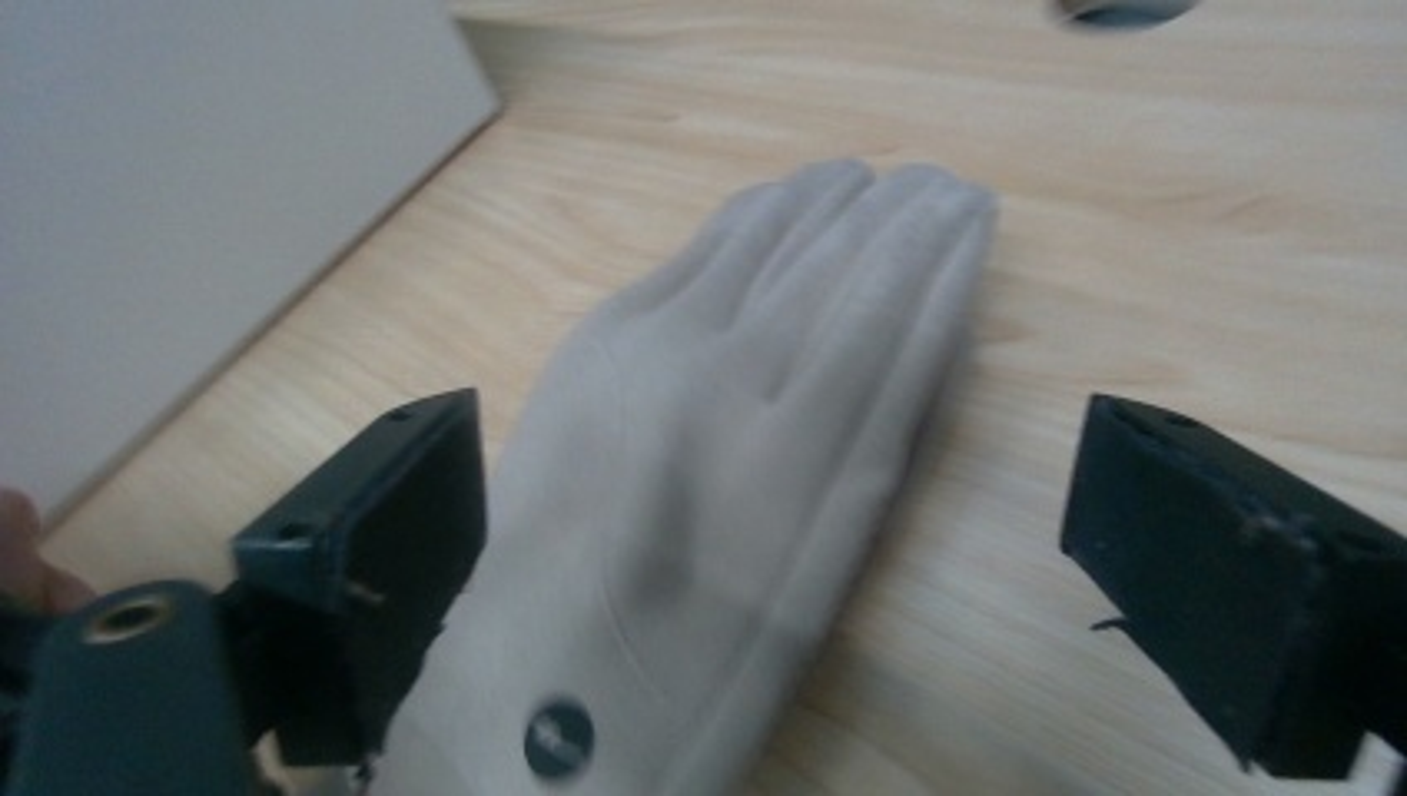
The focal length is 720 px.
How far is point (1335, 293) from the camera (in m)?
0.175
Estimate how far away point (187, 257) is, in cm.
26.3
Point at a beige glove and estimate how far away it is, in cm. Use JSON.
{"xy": [705, 456], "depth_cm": 17.1}
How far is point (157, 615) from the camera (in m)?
0.061
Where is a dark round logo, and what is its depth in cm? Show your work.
Pixel: (559, 737)
Edge pixels: (525, 739), (592, 739)
Span in pixels = 592 - 525 = 67 px
Real span: about 1.3 cm
Distance from the camera = focal length * real span / span in pixels = 720 * 1.3 / 67 = 14.0 cm
